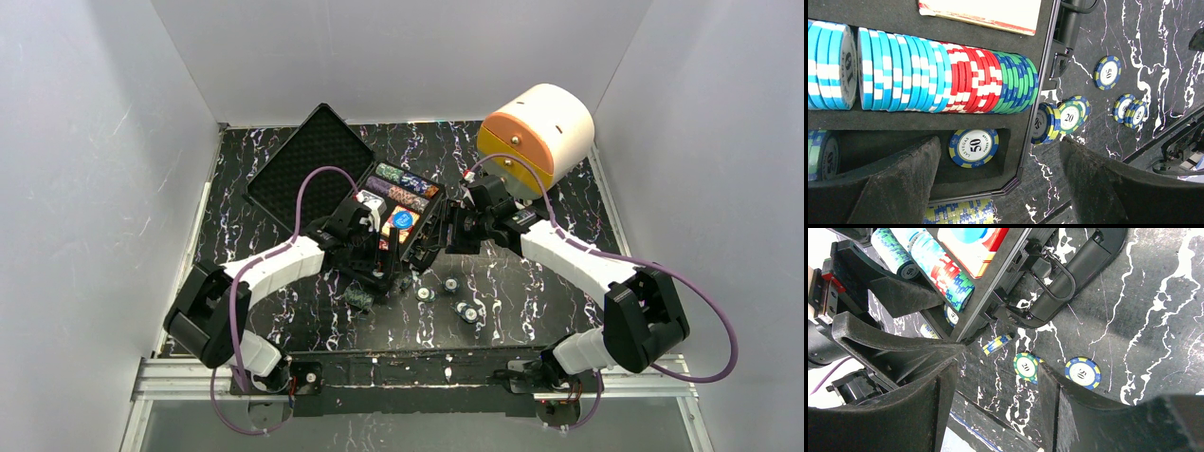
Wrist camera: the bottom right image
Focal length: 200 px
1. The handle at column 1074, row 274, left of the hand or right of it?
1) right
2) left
1
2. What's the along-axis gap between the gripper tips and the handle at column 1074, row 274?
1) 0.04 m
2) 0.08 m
2
